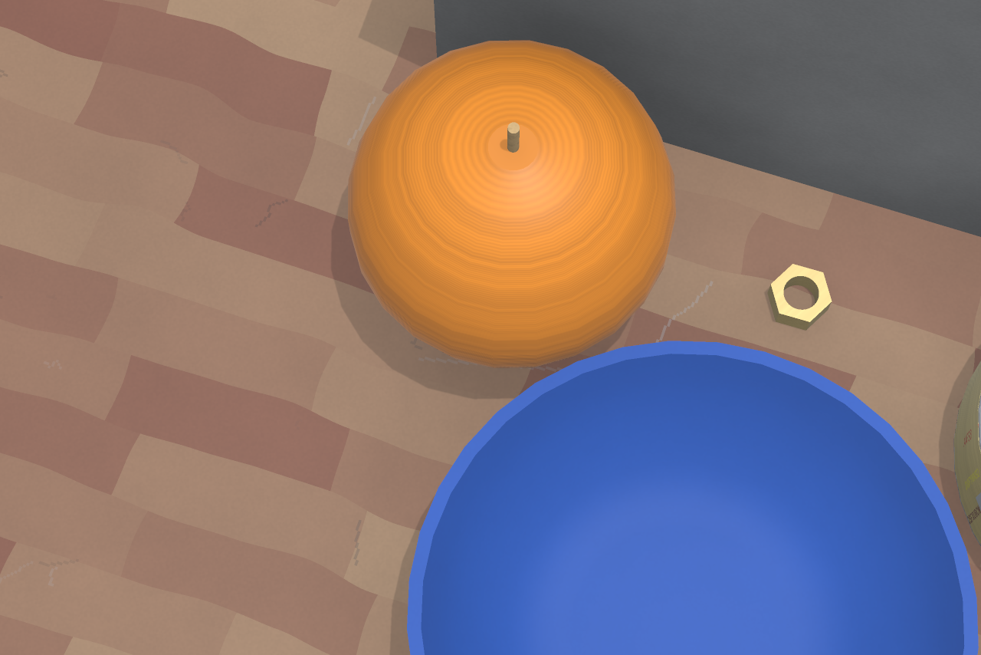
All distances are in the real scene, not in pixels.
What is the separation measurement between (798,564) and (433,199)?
121 millimetres

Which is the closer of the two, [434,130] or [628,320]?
[434,130]

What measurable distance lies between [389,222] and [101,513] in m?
0.102

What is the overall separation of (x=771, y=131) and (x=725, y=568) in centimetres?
10.1

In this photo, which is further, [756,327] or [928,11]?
[756,327]

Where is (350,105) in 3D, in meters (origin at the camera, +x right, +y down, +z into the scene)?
(-0.034, -0.054, 0.525)

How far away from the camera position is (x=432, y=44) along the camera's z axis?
0.530m

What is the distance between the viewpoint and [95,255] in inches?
20.21

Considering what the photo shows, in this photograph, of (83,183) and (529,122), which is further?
(83,183)

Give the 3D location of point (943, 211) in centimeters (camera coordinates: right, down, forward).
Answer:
(10.7, -2.8, 50.8)

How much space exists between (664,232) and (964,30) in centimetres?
8.0

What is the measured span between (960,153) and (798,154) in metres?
0.042

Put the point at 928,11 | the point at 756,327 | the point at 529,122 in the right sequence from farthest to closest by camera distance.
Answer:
the point at 756,327
the point at 529,122
the point at 928,11

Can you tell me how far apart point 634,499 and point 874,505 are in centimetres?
5.4

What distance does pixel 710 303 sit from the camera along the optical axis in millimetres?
510

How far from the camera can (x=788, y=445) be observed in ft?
1.584

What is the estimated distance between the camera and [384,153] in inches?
18.09

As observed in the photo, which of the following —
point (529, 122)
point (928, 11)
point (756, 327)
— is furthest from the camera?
point (756, 327)

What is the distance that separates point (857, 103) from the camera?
18.47 inches

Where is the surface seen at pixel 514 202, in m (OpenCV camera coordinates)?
(0.005, -0.026, 0.447)

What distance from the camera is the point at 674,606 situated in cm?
48.4

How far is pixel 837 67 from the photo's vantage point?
456mm

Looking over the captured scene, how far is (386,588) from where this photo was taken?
1.604ft
